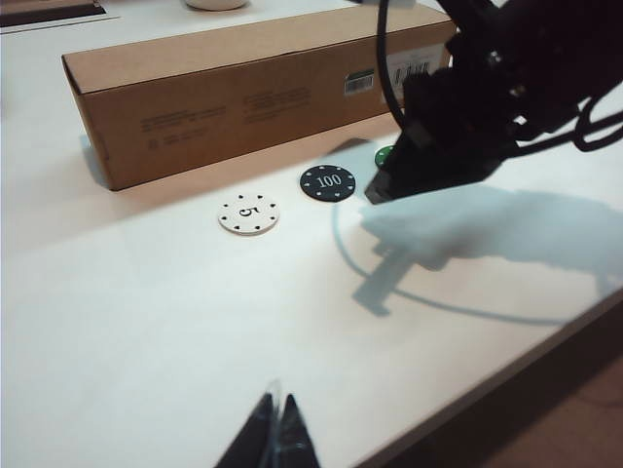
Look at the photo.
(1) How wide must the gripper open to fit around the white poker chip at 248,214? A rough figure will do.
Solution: 4 centimeters.
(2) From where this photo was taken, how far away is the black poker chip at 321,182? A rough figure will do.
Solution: 30 centimeters.
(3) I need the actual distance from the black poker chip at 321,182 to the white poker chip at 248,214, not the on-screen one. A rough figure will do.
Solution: 6 centimeters.
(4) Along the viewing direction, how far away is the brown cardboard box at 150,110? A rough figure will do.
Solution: 27 centimeters.
